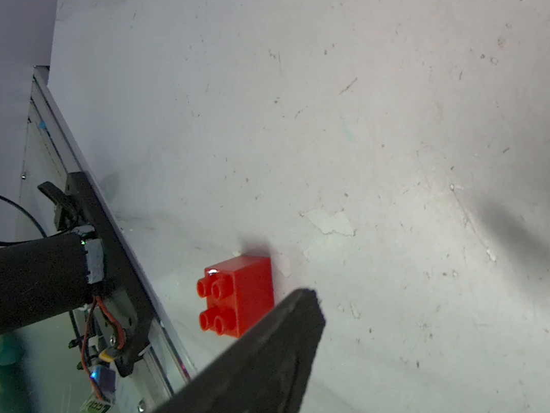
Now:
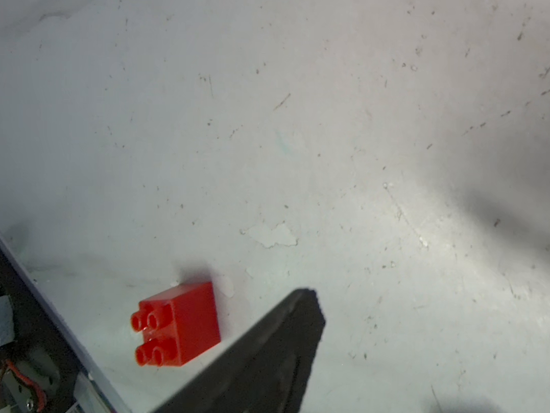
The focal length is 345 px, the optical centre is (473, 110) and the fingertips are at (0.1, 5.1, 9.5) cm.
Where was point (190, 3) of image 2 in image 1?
out of view
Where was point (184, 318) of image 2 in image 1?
[243, 291]
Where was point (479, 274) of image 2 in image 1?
out of view
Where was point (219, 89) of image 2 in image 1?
[287, 67]
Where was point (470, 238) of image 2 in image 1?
[547, 260]
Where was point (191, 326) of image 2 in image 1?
[249, 301]
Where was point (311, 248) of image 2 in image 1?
[368, 241]
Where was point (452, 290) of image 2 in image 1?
[521, 313]
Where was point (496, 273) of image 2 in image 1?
out of view
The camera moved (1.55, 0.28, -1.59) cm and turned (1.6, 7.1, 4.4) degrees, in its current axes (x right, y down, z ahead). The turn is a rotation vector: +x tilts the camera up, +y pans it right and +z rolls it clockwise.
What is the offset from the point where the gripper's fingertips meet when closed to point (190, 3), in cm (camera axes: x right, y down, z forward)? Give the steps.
Same point in image 1: out of view, so can't triangulate
Estimated depth ≈ 19.7 cm
Right of the camera ≈ -16.2 cm
Down from the camera ≈ -5.7 cm
From the fingertips = (right, down, depth) - fingertips = (-16.2, -5.7, 19.7) - (0.1, 5.1, 9.5) = (-16.3, -10.8, 10.2) cm
Between the fingers? no
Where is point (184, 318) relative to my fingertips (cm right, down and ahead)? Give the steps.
Same point in image 1: (243, 291)
Lens distortion: small
With the camera's turn undone = (243, 291) rotated by (-1.6, -7.1, -4.4) degrees = (188, 343)
Parallax in y = 343 - 318 = 25 px
Pixels from centre = 343 - 110 = 233 px
Depth = (focal length · move down - pixels from centre · move ahead) / parallax = (345 · 0.28 - 233 · (-1.59)) / 25 = (96.6 - (-370.47)) / 25 = 467.07 / 25 = 18.7 cm
Right of the camera ≈ -15.8 cm
Down from the camera ≈ 10.6 cm
From the fingertips = (right, down, depth) - fingertips = (-15.8, 10.6, 18.7) - (0.1, 5.1, 9.5) = (-15.9, 5.5, 9.2) cm
Between the fingers? no
